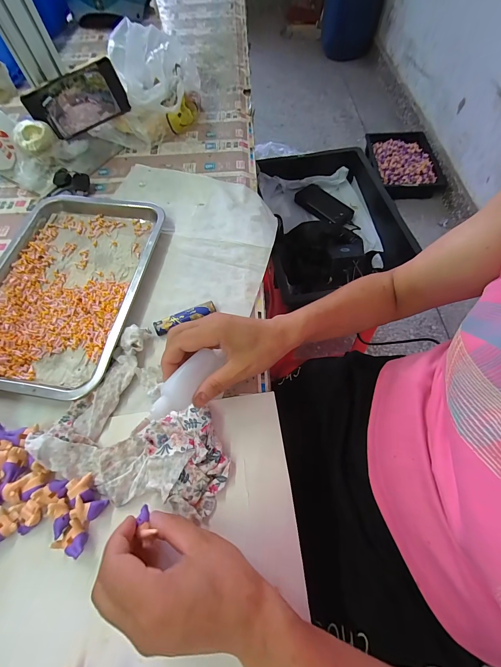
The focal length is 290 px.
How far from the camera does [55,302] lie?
15.23 inches

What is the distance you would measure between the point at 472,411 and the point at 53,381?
1.396ft

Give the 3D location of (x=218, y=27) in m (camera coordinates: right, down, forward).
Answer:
(-0.086, -0.810, 0.757)

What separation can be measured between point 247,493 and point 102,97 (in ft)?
2.232

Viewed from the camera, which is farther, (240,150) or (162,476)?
(240,150)

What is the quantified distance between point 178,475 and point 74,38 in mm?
1105

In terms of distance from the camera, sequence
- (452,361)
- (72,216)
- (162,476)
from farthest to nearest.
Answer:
(72,216)
(162,476)
(452,361)

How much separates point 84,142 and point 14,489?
22.20 inches

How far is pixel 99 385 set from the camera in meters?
0.325

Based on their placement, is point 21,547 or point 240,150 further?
point 240,150

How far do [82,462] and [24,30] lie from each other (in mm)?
651

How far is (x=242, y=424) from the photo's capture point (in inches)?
12.42

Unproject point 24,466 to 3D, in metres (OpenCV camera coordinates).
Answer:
(-0.230, 0.136, 0.292)

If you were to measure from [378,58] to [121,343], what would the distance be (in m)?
2.416

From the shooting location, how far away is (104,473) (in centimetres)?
28.5

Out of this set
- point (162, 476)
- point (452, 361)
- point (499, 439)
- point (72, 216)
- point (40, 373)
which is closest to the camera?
point (499, 439)

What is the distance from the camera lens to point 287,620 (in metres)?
0.200

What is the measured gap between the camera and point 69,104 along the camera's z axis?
507 mm

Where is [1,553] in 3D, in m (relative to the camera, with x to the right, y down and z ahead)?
(-0.231, 0.205, 0.266)

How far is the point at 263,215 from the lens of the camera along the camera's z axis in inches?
18.36

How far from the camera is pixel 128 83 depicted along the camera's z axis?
0.529 metres

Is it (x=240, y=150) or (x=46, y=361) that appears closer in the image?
(x=46, y=361)

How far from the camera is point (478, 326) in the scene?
233 mm
